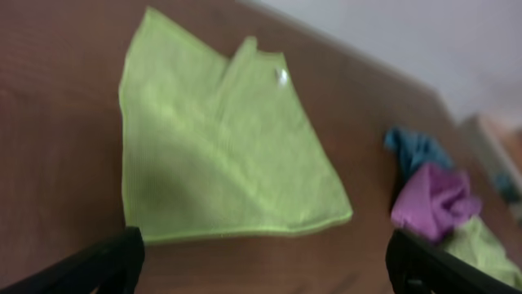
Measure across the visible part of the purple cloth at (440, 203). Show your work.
Real size ≈ 13.2 cm
Edges: (404, 187), (471, 217)
Size in the image = √((471 - 404)² + (217 - 187)²) = 73 px
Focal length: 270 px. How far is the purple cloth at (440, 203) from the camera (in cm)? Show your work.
Distance = focal length × real size / size in the image = 270 × 13.2 / 73 = 48.8 cm
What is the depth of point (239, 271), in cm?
25.9
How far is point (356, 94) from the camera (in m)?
0.598
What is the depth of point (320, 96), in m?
0.508
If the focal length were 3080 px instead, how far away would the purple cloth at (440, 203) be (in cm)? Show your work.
Distance = focal length × real size / size in the image = 3080 × 13.2 / 73 = 556.9 cm
